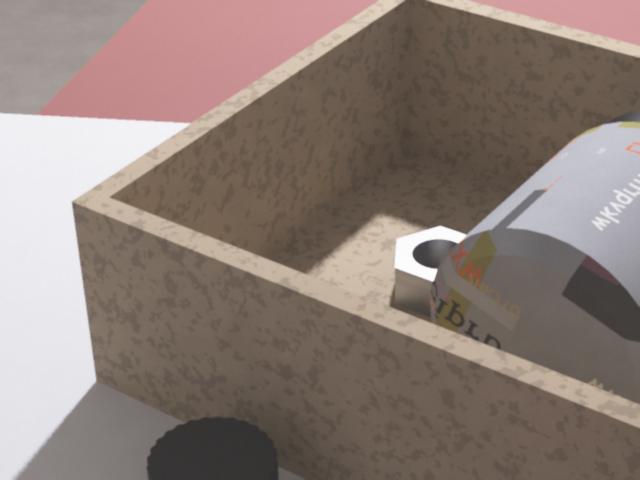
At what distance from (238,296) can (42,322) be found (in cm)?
12.7

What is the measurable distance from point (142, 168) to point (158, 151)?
0.039 feet

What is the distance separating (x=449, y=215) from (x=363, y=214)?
0.114 feet

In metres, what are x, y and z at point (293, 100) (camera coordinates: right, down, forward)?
(-0.010, -0.052, 0.581)

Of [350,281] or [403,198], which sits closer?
[350,281]

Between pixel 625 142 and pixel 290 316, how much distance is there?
129 mm

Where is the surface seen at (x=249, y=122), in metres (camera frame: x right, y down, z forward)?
(-0.026, -0.043, 0.561)

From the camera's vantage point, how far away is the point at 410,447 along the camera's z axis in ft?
1.52

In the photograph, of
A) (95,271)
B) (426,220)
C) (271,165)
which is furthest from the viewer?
(426,220)

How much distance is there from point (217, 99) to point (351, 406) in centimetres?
28.3

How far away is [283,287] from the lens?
0.46 m

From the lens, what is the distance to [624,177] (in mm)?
489

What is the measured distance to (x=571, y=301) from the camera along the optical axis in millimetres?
462

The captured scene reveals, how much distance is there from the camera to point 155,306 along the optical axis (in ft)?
1.66

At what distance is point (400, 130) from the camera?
0.66 metres

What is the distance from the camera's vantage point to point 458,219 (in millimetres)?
622

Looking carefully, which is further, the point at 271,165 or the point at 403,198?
the point at 403,198

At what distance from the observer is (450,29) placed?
0.62 meters

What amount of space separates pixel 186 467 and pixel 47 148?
0.26 meters

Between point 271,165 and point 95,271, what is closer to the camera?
point 95,271

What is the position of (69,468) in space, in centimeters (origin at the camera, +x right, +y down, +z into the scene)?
(-8.2, 7.5, 50.9)

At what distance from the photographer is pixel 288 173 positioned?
0.59 m

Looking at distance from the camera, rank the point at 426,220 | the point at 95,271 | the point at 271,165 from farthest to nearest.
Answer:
1. the point at 426,220
2. the point at 271,165
3. the point at 95,271
